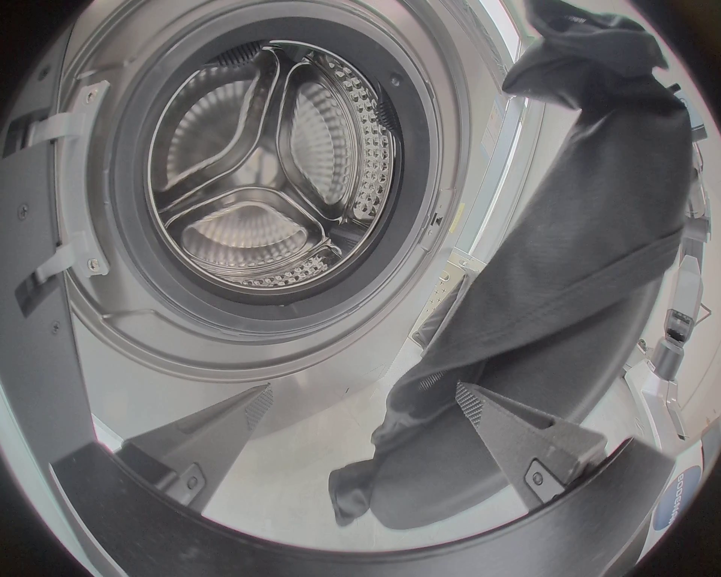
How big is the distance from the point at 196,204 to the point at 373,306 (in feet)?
1.273

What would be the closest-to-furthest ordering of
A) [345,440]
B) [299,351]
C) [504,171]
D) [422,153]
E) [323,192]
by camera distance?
[422,153] < [299,351] < [345,440] < [323,192] < [504,171]

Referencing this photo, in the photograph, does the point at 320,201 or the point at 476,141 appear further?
the point at 320,201

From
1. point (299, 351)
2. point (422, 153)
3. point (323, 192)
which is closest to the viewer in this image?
point (422, 153)

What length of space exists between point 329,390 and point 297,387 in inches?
3.84

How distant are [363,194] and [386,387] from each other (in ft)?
1.794

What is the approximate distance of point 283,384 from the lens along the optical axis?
25.4cm

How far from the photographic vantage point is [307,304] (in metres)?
0.253

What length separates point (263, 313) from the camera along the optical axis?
8.14 inches

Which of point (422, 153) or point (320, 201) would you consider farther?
point (320, 201)

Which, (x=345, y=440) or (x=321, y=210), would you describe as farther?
(x=321, y=210)

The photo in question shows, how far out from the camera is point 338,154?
41.5 centimetres

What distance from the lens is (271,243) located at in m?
0.442

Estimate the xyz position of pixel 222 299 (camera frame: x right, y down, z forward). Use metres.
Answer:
(-0.147, 0.012, 0.183)

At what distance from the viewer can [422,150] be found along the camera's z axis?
19.7 centimetres

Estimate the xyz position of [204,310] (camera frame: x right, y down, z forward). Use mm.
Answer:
(-138, 20, 144)

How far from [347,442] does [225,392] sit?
0.314 meters

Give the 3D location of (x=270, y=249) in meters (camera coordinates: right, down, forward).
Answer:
(-0.219, -0.095, 0.446)

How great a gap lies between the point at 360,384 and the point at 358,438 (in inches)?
5.10

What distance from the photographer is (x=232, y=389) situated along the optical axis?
196 mm

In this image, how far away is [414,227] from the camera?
0.830 ft

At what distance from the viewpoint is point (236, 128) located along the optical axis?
253mm

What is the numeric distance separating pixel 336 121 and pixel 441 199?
30.9cm
